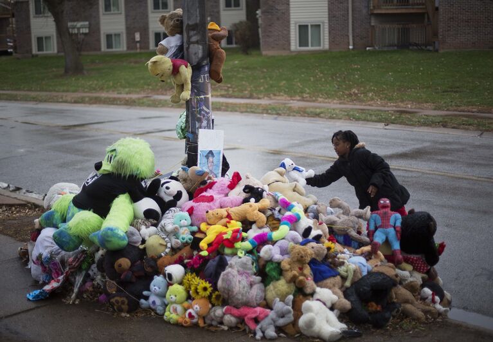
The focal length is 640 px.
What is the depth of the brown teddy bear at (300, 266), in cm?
485.5
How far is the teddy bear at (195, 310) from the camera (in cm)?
487.5
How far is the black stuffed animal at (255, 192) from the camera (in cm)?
569.5
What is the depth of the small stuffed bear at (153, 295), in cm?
511.7
